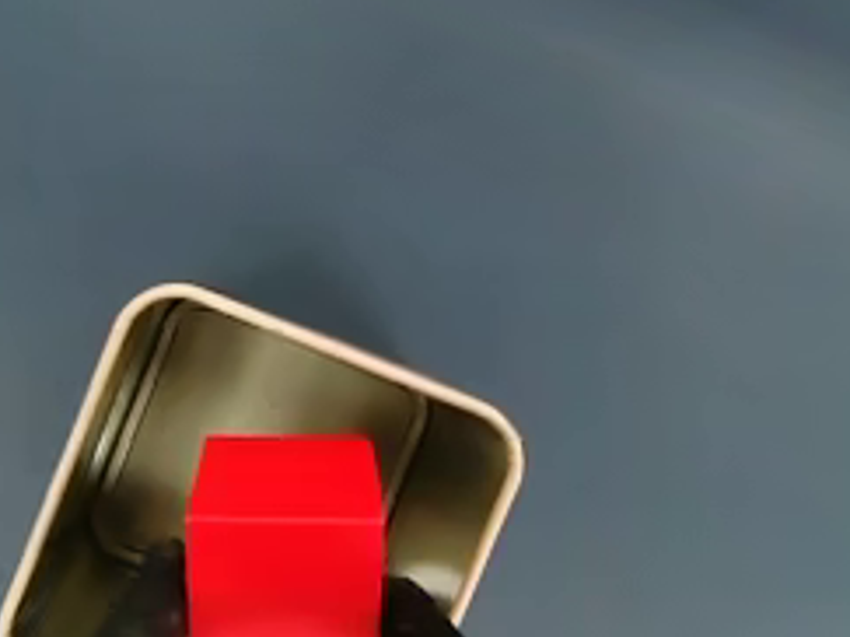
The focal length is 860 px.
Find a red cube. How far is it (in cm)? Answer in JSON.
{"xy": [281, 554], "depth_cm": 13.9}
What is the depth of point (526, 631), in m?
0.248
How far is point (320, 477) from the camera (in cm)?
15.0
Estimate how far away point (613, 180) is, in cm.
24.8
